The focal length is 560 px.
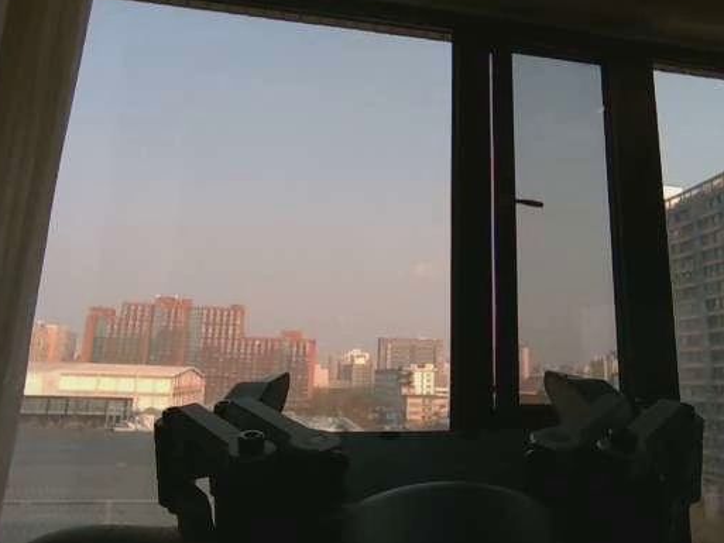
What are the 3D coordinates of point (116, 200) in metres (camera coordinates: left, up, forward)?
(0.522, 0.151, 1.212)

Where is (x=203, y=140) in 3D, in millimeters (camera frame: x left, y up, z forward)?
(353, 295, 1264)

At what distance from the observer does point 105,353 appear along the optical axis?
45.65 inches

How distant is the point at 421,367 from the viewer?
1.244 meters

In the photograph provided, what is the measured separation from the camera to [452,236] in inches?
51.24

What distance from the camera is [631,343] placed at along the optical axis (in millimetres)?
1299

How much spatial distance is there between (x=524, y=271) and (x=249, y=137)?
71.0cm

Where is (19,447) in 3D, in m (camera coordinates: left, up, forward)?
(0.660, -0.340, 1.114)

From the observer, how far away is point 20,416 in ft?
3.687

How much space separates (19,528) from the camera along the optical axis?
108.7cm

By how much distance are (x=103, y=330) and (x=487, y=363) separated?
2.688ft

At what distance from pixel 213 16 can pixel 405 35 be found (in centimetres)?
46.4

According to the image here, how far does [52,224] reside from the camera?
1.181 m

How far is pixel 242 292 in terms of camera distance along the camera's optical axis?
1.217 metres

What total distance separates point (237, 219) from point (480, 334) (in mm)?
601

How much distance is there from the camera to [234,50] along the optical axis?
1.314 m

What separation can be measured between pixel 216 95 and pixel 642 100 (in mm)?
1077

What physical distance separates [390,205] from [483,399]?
48.8 cm
